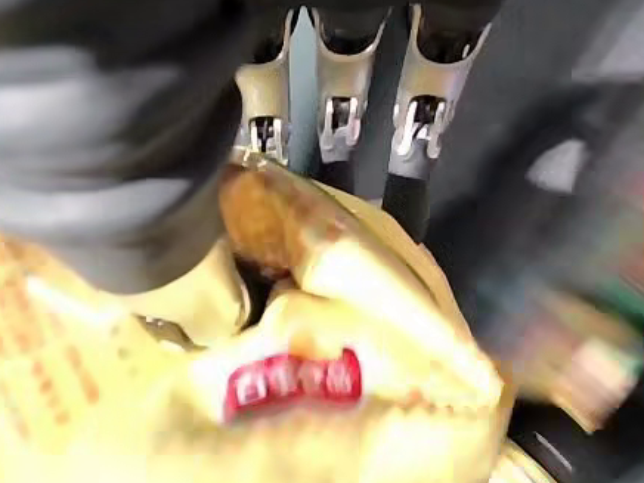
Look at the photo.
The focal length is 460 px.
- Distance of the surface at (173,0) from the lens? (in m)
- Roughly 0.052 m.
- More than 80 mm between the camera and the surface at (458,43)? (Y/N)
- Y.
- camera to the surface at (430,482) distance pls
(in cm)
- I'd estimate 9.7 cm.
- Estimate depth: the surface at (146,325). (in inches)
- Depth: 3.7 in.
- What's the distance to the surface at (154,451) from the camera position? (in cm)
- Roughly 8.2 cm.
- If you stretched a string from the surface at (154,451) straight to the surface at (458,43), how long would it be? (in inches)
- Best guess: 4.6 in.
